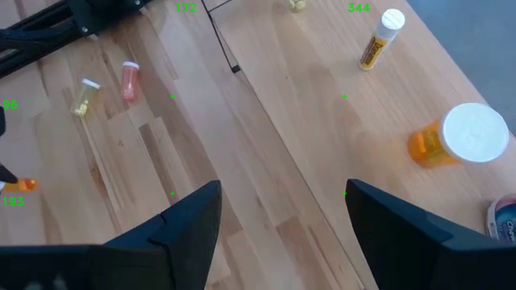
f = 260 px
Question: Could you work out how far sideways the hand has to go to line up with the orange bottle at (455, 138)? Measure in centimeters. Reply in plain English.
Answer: It comes to 13.2 centimetres right.

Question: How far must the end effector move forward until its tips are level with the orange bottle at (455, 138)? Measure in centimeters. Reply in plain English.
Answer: 8.5 centimetres from the fingertips.

